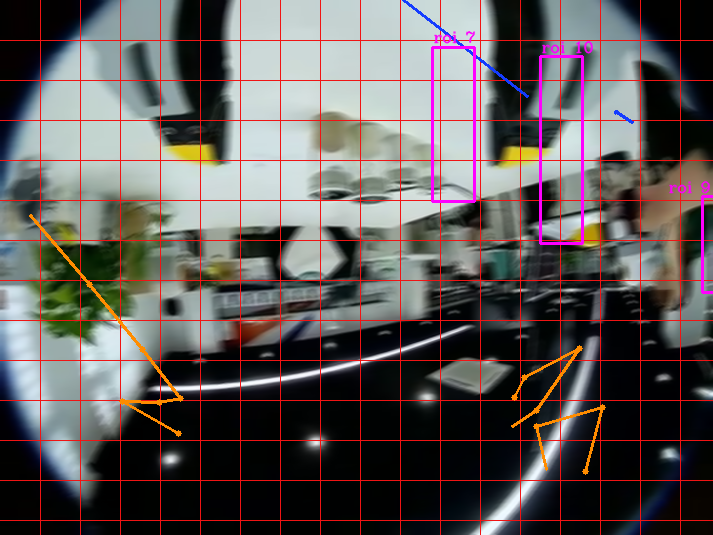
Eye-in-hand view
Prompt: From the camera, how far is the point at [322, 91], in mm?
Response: Estimated at 233 mm.

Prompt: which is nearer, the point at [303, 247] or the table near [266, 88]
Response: The table near [266, 88] is nearer.

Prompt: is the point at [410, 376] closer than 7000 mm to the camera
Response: yes

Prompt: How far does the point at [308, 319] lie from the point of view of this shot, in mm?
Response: Estimated at 5390 mm.

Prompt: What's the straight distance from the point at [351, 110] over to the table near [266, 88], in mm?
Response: I'd say 125 mm.

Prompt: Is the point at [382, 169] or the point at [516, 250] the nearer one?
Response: The point at [382, 169], I think.

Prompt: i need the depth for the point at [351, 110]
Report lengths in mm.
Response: Somewhere near 280 mm.

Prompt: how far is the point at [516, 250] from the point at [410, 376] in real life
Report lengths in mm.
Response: My estimate is 2785 mm.

